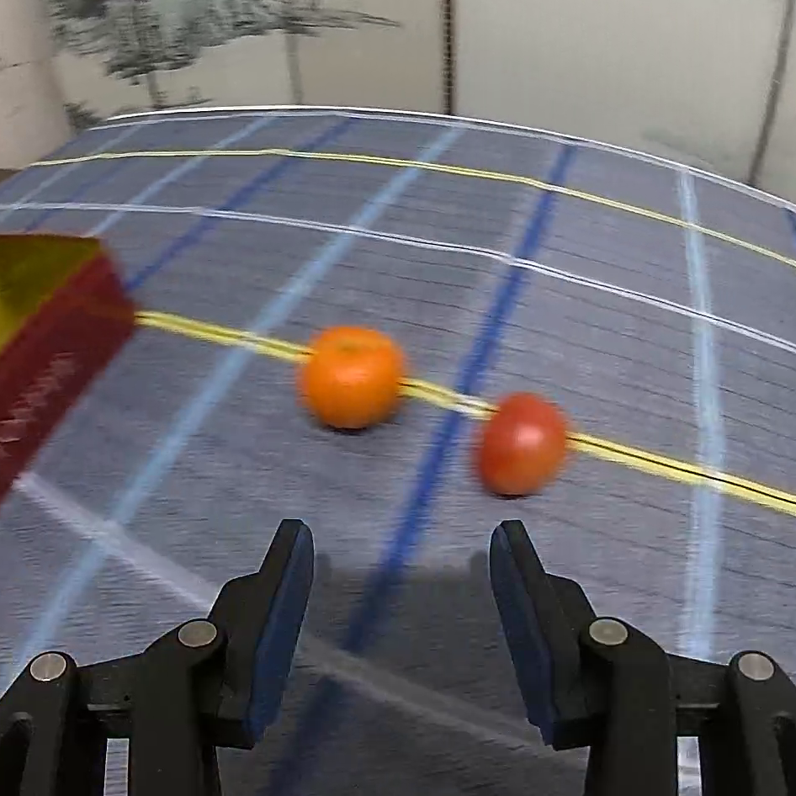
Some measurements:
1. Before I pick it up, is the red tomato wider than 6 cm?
no
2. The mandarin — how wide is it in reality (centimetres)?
3.8
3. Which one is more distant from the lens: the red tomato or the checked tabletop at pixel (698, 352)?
checked tabletop
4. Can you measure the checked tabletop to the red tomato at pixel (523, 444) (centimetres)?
12.6
